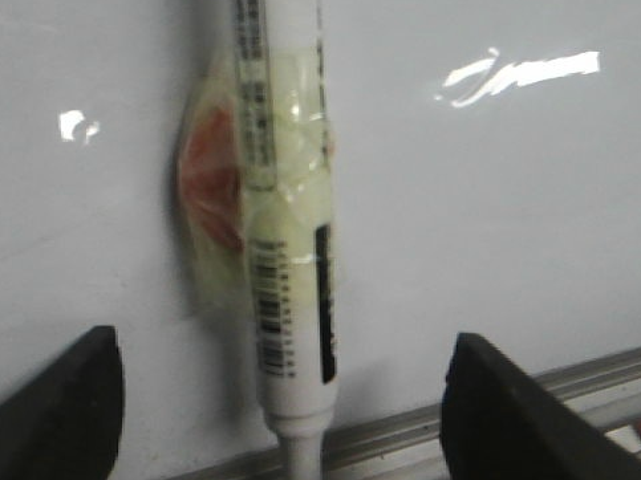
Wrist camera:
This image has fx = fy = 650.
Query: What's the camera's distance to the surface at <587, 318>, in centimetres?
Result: 16.6
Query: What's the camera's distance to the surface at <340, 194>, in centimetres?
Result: 13.1
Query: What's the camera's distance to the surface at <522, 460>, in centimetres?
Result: 9.0
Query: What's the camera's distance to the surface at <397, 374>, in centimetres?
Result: 14.6
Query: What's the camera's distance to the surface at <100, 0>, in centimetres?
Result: 10.3
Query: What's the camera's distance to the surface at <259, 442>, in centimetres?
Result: 13.9
